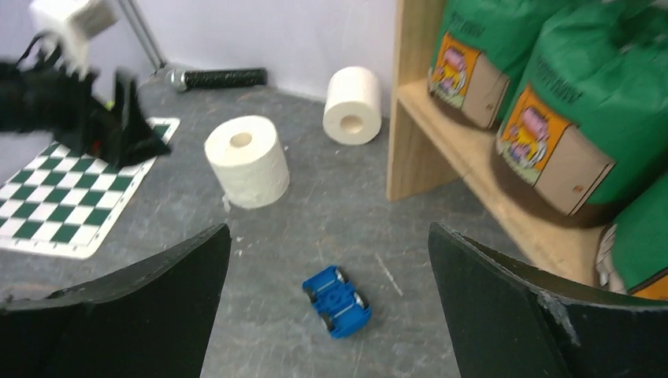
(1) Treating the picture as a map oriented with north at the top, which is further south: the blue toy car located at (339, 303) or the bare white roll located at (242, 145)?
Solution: The blue toy car
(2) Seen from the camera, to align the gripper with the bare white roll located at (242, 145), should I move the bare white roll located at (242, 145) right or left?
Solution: Right
